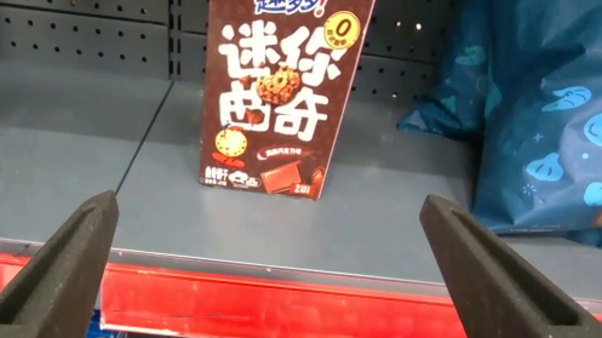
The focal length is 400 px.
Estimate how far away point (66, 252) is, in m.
0.09
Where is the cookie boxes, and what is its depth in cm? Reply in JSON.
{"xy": [275, 98], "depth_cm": 24.3}
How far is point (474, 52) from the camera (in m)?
0.33
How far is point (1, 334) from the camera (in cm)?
7.0
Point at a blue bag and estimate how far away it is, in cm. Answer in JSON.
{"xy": [560, 121], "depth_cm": 24.5}
